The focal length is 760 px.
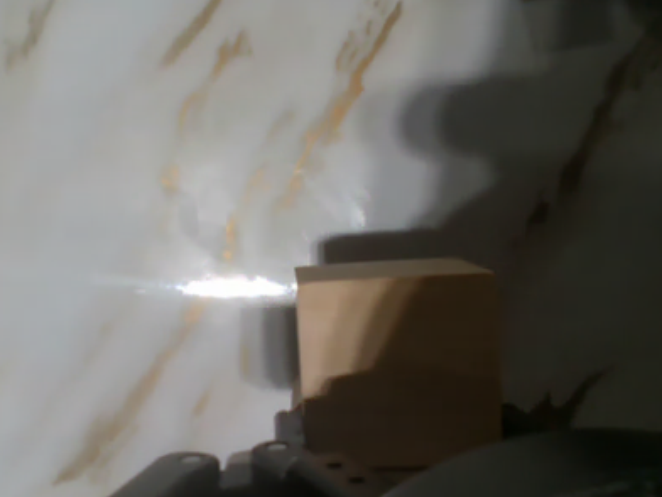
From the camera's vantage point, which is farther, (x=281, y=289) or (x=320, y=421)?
(x=281, y=289)

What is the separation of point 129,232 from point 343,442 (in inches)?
5.61

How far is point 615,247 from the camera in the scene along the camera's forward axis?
0.299m

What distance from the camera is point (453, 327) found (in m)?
0.190

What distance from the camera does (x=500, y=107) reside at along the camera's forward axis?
0.295m

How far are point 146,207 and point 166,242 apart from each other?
16 mm

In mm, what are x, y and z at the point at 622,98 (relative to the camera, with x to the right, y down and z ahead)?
(108, -56, 296)

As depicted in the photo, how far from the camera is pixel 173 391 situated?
298mm

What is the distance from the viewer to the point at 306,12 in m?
0.291

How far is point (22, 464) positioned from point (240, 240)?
12.6 cm

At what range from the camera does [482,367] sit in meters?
0.191

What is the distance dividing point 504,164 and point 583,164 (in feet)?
0.095

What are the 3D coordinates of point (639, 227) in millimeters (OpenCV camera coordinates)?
(115, -8, 298)

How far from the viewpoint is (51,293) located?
29.5cm

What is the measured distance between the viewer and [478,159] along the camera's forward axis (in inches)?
11.65

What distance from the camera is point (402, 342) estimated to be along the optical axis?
7.48 inches

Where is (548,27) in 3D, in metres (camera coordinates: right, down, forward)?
(0.080, -0.082, 0.294)

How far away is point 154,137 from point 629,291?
190 mm
